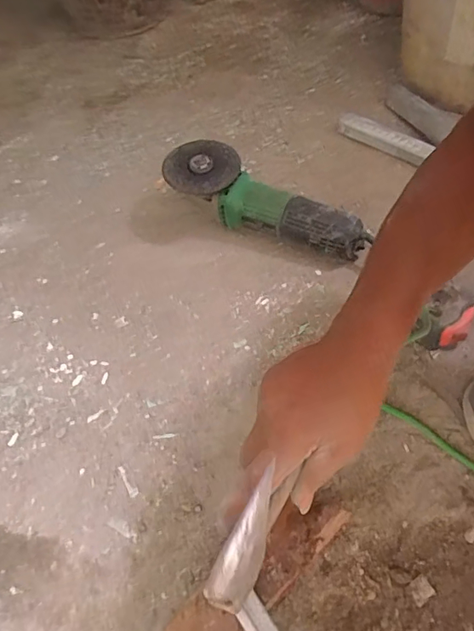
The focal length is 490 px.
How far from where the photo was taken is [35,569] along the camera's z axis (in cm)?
47.5

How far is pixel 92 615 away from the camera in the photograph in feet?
1.46

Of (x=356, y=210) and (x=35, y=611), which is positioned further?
(x=356, y=210)

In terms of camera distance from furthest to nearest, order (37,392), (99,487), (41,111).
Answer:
1. (41,111)
2. (37,392)
3. (99,487)

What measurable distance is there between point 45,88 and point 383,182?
24.86 inches

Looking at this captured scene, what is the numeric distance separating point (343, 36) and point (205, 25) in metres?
0.28

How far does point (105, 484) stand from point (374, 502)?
260mm

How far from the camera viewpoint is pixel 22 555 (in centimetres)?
48.3

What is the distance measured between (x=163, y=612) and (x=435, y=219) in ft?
1.29

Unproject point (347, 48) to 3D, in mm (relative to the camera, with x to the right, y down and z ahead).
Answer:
(214, -507, 885)

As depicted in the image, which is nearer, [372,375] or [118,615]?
[372,375]

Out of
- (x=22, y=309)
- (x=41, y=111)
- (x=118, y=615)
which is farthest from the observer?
(x=41, y=111)

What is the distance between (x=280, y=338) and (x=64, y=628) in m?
0.33

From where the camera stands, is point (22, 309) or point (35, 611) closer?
point (35, 611)

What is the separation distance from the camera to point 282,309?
0.59m

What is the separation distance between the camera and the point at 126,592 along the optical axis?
0.45 meters

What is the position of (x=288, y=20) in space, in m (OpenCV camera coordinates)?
(0.112, -0.603, 0.970)

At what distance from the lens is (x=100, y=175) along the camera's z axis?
780 millimetres

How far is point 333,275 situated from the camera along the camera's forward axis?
609 mm

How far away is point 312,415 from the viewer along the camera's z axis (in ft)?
1.07

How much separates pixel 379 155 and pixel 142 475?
55.4 cm

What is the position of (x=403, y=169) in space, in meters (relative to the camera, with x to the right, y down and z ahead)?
(0.249, -0.217, 0.684)

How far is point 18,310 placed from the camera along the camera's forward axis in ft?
2.13
